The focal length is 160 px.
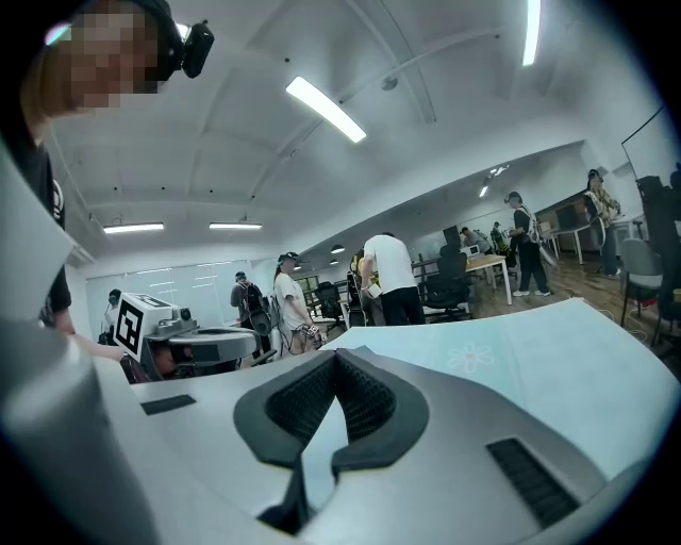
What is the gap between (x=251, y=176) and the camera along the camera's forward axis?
9.859 feet

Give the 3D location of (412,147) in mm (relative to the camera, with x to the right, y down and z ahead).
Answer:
(1352, -2250, 2399)

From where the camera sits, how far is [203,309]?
316.3cm

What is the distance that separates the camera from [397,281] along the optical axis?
132.9 cm

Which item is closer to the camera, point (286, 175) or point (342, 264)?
point (286, 175)

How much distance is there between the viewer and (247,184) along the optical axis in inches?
125.72

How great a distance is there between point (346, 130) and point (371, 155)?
1.494 m

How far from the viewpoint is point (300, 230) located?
178.69 inches

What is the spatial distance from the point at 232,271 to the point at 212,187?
2.201m

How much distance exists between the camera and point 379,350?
0.648 meters

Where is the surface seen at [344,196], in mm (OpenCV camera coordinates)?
(120, -1666, 3484)

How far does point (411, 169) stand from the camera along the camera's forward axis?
2522 mm

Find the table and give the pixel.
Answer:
[575,373]

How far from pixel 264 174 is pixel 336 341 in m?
3.726

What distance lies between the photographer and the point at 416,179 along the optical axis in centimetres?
250.3

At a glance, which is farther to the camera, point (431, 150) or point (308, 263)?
point (308, 263)

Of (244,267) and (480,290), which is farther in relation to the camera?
(244,267)

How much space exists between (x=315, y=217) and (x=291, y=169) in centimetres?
137.1

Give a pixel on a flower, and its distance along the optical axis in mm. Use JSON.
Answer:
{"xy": [474, 357], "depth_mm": 370}
